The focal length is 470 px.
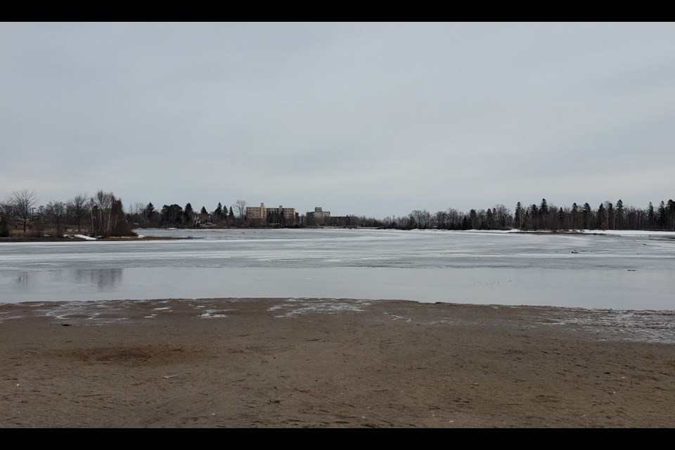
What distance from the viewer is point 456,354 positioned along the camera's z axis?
7387 mm

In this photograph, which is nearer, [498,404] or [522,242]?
[498,404]

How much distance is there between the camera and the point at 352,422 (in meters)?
4.54

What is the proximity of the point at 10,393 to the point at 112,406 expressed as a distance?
4.56ft

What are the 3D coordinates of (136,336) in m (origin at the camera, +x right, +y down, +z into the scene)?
(-3.75, 2.08, 8.87)

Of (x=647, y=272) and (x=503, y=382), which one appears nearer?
(x=503, y=382)

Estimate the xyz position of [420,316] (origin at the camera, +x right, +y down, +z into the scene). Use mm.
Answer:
(1893, 2086, 10867)

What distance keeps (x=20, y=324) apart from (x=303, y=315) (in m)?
5.95

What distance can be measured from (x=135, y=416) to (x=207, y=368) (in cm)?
188

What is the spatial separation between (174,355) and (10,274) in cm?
1711

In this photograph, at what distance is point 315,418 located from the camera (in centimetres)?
467

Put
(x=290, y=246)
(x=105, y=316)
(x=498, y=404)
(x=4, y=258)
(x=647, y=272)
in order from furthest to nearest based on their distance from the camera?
(x=290, y=246) → (x=4, y=258) → (x=647, y=272) → (x=105, y=316) → (x=498, y=404)

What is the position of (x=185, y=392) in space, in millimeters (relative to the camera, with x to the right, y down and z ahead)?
(-1772, 1961, 5547)

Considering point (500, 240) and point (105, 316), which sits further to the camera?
point (500, 240)

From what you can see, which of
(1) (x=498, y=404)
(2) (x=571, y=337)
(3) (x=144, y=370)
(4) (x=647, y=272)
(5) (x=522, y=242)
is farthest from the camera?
(5) (x=522, y=242)

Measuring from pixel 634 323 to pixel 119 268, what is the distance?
2064 centimetres

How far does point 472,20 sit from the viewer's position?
1680 mm

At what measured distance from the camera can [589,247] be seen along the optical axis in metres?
40.6

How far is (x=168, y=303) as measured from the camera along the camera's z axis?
12.7 m

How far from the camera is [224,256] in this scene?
99.8 feet

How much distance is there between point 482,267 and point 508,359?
16251mm

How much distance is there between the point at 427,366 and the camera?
21.9 feet

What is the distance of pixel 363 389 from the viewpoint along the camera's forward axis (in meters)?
5.62
